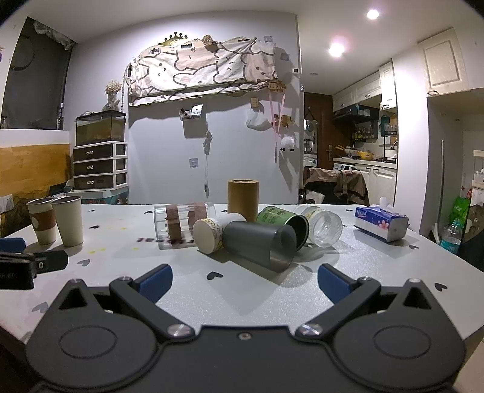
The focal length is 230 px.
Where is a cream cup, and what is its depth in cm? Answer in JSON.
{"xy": [212, 231], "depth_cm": 39.4}
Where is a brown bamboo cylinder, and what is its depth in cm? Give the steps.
Location: (243, 199)
Edges: (227, 200), (258, 201)
Span in pixels = √((258 - 227)² + (201 - 200)²) = 31 px
Physical span ≈ 7.0 cm
Distance = focal length · physical span / span in pixels = 230 · 7.0 / 31 = 51.9 cm
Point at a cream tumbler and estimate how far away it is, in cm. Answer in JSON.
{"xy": [70, 221], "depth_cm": 38.9}
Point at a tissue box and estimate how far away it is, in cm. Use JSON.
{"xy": [381, 222], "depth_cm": 45.5}
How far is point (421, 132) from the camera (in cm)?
136.0
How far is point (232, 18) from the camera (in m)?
1.138
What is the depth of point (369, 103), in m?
2.435
